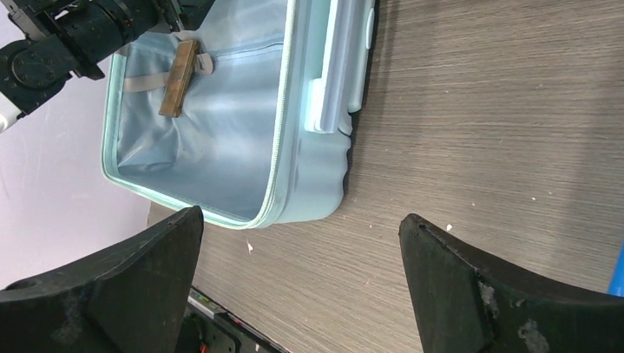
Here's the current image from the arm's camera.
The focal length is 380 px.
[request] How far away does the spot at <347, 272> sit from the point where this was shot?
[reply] About 397 mm.
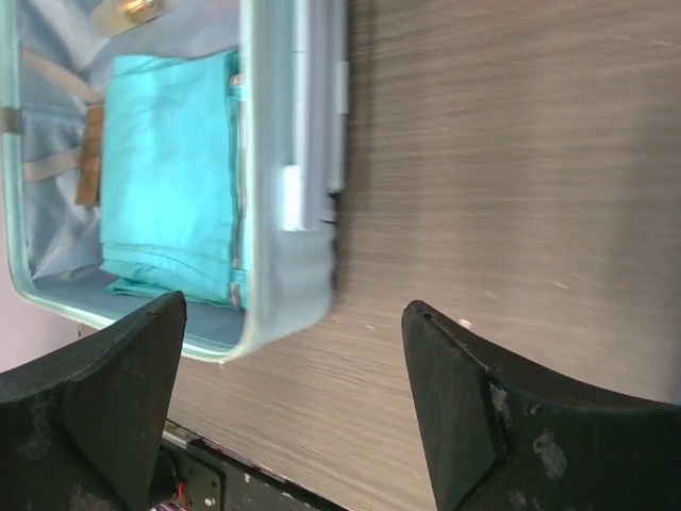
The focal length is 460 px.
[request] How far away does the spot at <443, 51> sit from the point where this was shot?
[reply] About 343 mm.
